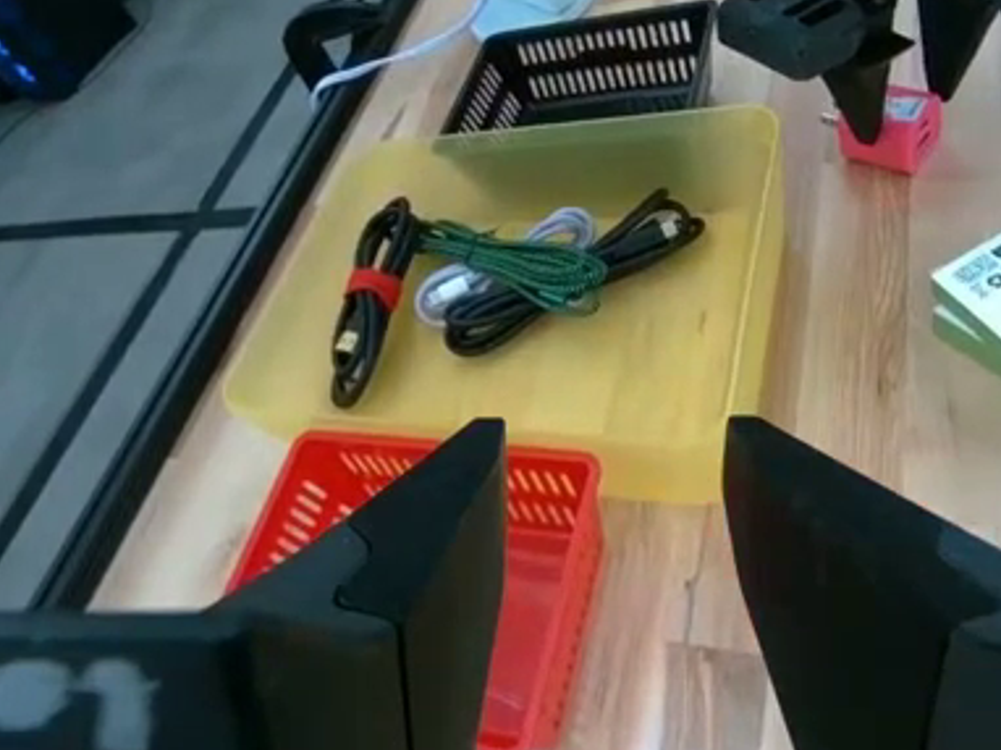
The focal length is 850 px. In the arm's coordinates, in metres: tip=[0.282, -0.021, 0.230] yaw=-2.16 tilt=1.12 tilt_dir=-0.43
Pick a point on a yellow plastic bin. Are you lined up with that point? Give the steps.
Yellow plastic bin: pixel (624, 381)
Spot straight below the gripper: below the picture
Error right in the picture ≈ -0.046 m
Error up in the picture ≈ 0.195 m
Picture right, in the arm's axes = (cos(yaw), sin(yaw)) = (cos(-2.16), sin(-2.16)) = (-0.556, -0.831)
Picture up, in the arm's axes = (-sin(yaw), cos(yaw)) = (0.831, -0.556)
Move = error right × picture right + error up × picture up = -0.046 × (-0.556, -0.831) + 0.195 × (0.831, -0.556) = (0.188, -0.070) m
Target = tip + move = (0.282, -0.021) + (0.188, -0.070) = (0.470, -0.091) m
Distance to move = √(0.188² + (-0.070)²) = 0.201 m
Lined up (within 0.02 m)? 0.201 ≥ 0.02, so no
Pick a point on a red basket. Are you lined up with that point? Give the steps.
Red basket: pixel (344, 468)
Spot straight below the gripper: below the picture
Error right in the picture ≈ -0.175 m
Error up in the picture ≈ 0.155 m
Picture right, in the arm's axes = (cos(yaw), sin(yaw)) = (cos(-2.16), sin(-2.16)) = (-0.556, -0.831)
Picture up, in the arm's axes = (-sin(yaw), cos(yaw)) = (0.831, -0.556)
Move = error right × picture right + error up × picture up = -0.175 × (-0.556, -0.831) + 0.155 × (0.831, -0.556) = (0.226, 0.059) m
Target = tip + move = (0.282, -0.021) + (0.226, 0.059) = (0.508, 0.038) m
Distance to move = √(0.226² + 0.059²) = 0.234 m
Lined up (within 0.02 m)? 0.234 ≥ 0.02, so no
